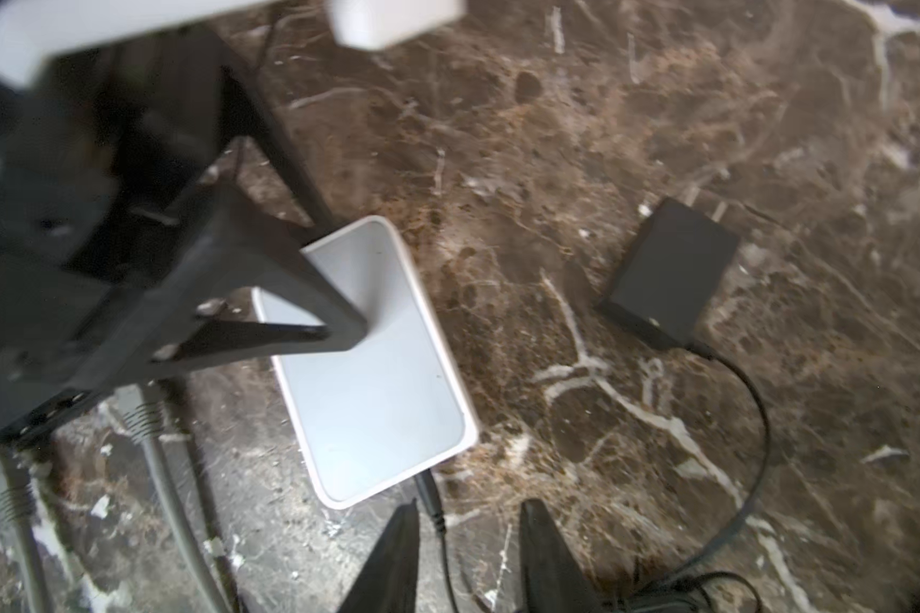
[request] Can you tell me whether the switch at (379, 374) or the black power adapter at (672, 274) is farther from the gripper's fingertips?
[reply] the black power adapter
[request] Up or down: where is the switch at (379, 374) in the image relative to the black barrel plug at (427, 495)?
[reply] up
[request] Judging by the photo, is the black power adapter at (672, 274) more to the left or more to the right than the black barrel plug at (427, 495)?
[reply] right
